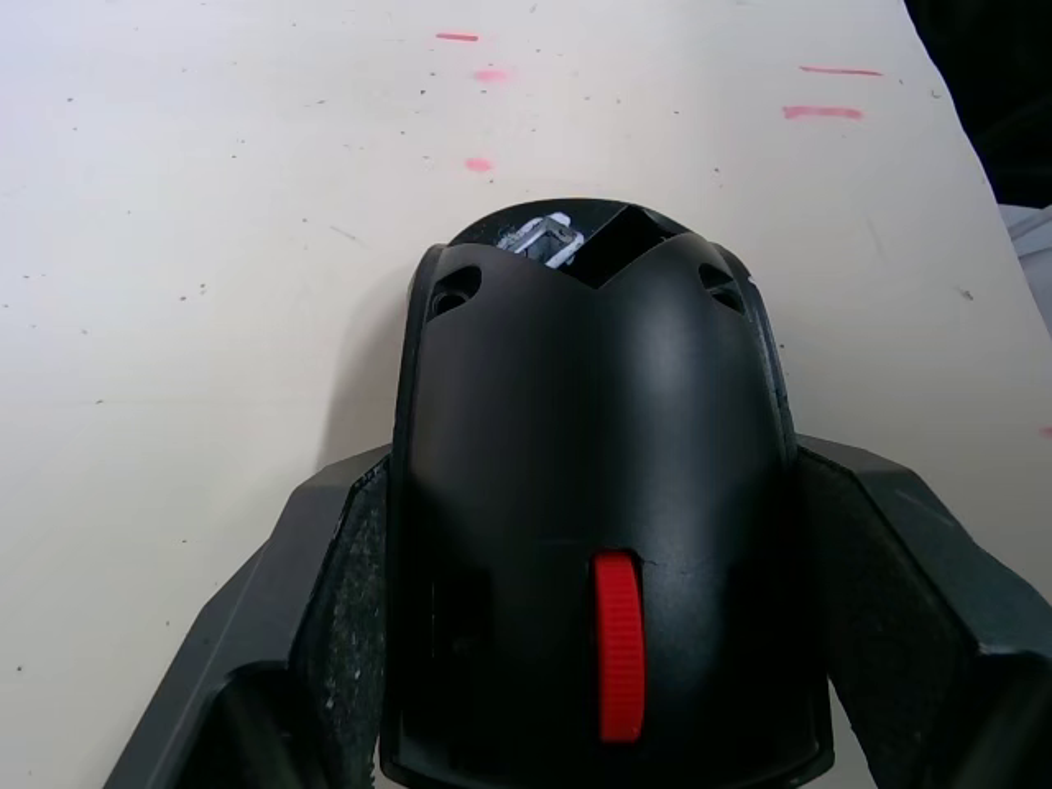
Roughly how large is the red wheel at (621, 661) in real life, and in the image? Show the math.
Real span ≈ 2.0 cm
Endpoints: (617, 552), (624, 741)
Span in the image = √((624 - 617)² + (741 - 552)²) = 189 px
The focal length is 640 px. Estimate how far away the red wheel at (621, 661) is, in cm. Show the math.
Depth = focal length · real span / span in the image = 640 · 2.0 / 189 = 6.8 cm
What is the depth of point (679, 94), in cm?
16.9
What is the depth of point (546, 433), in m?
0.084
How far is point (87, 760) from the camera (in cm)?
8.9
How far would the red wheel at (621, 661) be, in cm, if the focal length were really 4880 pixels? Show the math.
Depth = focal length · real span / span in the image = 4880 · 2.0 / 189 = 51.6 cm
